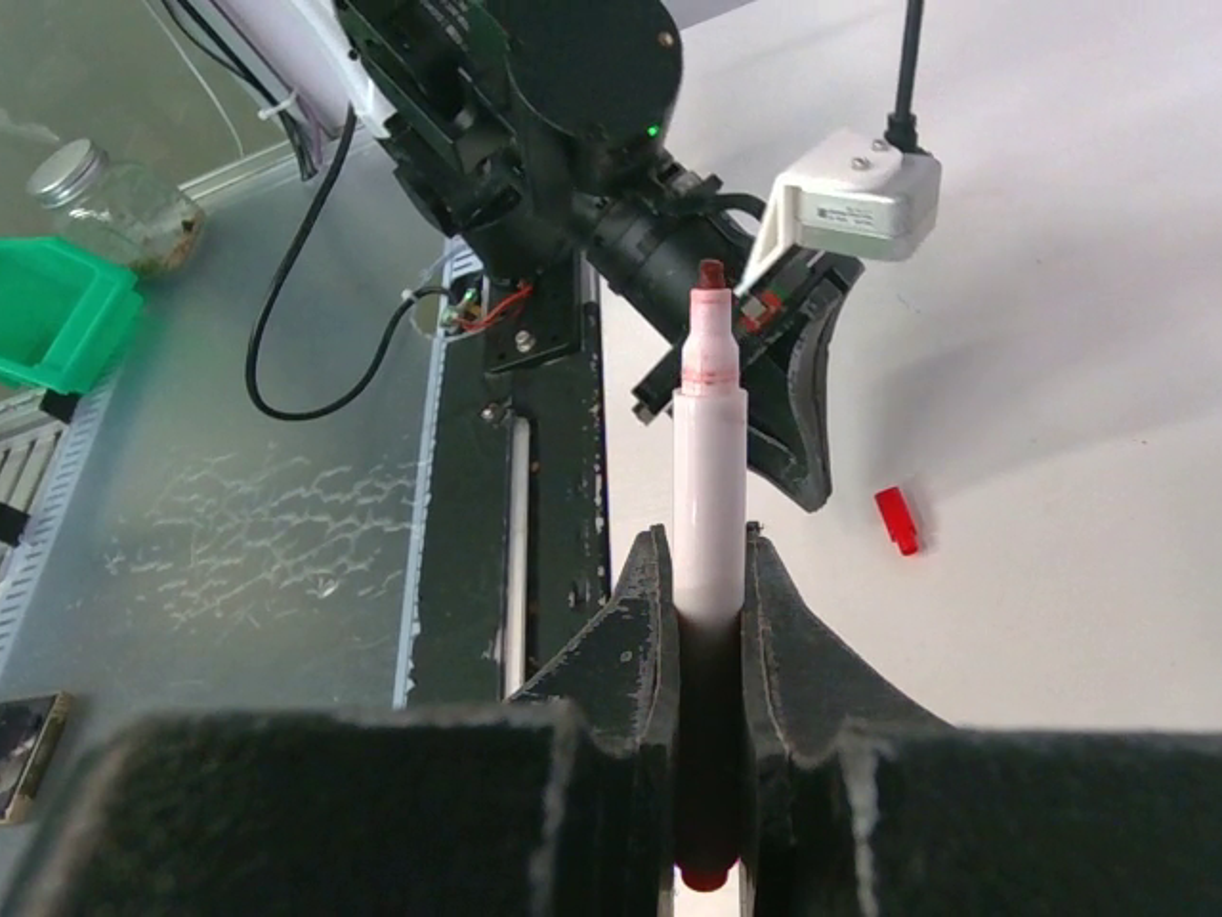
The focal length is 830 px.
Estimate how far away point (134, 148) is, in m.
0.824
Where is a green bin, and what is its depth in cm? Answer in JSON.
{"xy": [20, 316], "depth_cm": 75.6}
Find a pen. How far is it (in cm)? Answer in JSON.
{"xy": [711, 449], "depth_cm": 9.6}
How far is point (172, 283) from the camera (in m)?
0.771
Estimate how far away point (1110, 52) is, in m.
0.530
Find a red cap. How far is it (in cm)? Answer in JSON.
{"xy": [896, 518], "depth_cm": 39.9}
